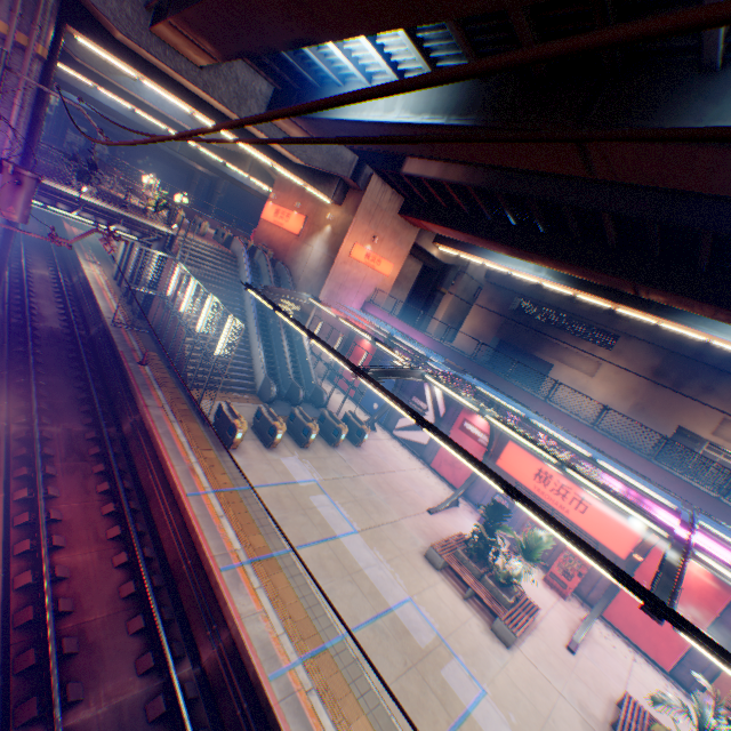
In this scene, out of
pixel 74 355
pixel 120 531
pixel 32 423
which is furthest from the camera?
pixel 74 355

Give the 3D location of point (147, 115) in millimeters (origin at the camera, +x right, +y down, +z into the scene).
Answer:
(-16752, -19215, 28141)

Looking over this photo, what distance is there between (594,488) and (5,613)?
44.7 ft

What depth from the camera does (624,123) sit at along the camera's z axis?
784 centimetres

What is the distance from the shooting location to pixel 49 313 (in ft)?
71.5

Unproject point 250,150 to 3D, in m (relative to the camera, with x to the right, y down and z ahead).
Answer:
(-6.69, -12.55, 21.31)

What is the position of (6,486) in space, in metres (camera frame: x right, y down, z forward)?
(-10.87, 3.65, 11.06)

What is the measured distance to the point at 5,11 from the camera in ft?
42.3

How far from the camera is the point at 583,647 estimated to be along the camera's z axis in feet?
46.0

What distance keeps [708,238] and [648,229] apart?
1962 millimetres

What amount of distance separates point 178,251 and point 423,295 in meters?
22.2

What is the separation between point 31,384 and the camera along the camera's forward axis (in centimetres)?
1516

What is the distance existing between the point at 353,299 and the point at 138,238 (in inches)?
582

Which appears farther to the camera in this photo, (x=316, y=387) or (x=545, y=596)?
(x=316, y=387)

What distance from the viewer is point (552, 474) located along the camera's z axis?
18.1 metres

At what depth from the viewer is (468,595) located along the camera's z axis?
44.5 ft

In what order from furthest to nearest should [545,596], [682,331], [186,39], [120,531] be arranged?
[682,331], [545,596], [186,39], [120,531]

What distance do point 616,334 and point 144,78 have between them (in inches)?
1579

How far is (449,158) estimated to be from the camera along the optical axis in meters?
13.2

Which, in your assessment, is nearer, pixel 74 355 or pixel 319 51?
pixel 319 51

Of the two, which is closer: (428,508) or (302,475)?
(302,475)

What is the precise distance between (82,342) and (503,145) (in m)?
22.5

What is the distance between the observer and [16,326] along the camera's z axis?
18938 mm
